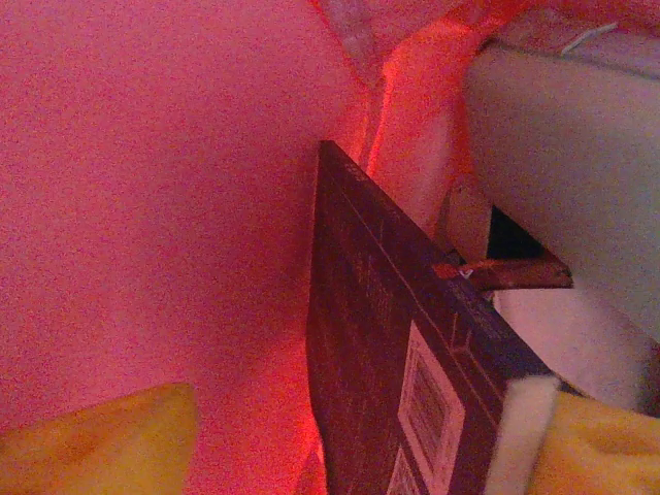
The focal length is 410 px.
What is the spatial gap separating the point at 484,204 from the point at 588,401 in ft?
0.397

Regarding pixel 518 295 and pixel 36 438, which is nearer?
pixel 36 438

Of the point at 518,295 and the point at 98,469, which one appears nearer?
the point at 98,469

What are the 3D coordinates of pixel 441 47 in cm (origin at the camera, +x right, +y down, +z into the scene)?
(5.1, -9.2, 18.3)

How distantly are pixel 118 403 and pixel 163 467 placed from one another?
0.015 metres

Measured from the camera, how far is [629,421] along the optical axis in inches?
2.71

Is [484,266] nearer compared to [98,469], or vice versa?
[98,469]

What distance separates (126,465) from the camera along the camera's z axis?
2.56 inches

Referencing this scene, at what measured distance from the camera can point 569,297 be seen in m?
0.154

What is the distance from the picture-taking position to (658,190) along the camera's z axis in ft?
0.373

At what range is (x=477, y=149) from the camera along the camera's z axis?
178 millimetres

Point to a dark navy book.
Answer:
(382, 340)

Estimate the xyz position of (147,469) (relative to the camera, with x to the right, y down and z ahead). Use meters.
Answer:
(-0.032, 0.039, 0.072)

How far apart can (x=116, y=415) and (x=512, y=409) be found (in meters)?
0.072

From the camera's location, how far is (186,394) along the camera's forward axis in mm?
89

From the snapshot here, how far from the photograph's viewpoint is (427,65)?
0.608 ft

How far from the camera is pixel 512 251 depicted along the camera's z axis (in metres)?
0.178
